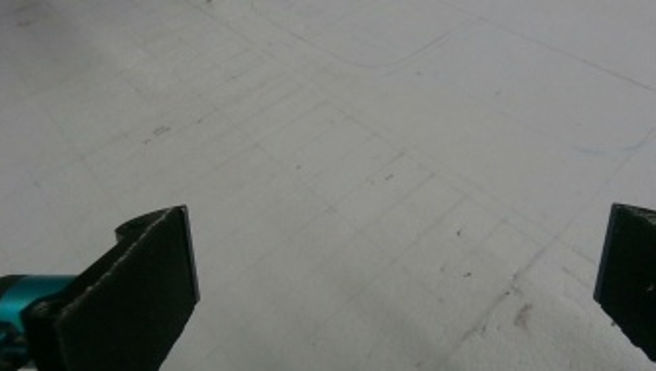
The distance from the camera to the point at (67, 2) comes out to 0.35 metres.
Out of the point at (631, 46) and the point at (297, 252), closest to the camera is the point at (297, 252).
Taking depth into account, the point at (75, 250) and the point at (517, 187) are 0.20 metres apart.
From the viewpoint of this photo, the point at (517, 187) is 0.19 metres away.
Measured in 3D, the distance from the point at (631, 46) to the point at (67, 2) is 0.40 metres.
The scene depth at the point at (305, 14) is 0.31 metres.
